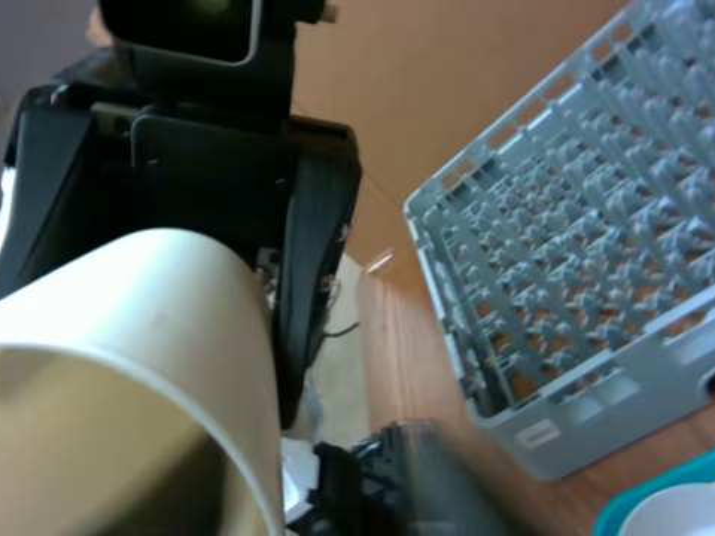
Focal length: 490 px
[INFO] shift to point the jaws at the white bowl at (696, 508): Right: 26.8 cm and down: 22.8 cm.
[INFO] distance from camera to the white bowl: 34.1 cm.
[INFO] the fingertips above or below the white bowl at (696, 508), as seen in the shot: Above.
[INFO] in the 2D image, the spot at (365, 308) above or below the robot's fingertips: Above.
